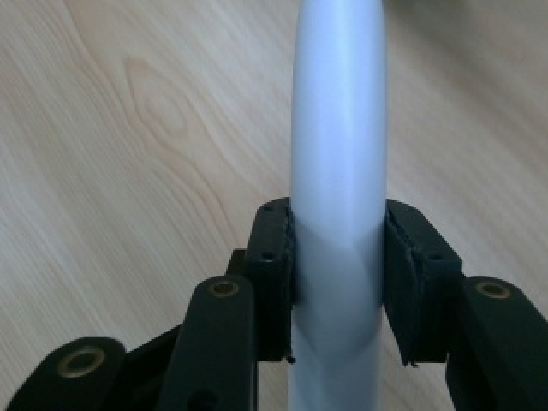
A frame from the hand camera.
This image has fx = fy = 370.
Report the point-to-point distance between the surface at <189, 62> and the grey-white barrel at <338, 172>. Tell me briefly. ~11.8cm
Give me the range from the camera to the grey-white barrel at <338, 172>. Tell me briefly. Around 8.8cm.
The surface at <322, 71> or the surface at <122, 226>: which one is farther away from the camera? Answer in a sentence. The surface at <122, 226> is the farther one.
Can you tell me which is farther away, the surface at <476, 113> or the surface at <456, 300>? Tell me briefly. The surface at <476, 113>.
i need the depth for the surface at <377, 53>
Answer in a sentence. I'd say 8.9cm.
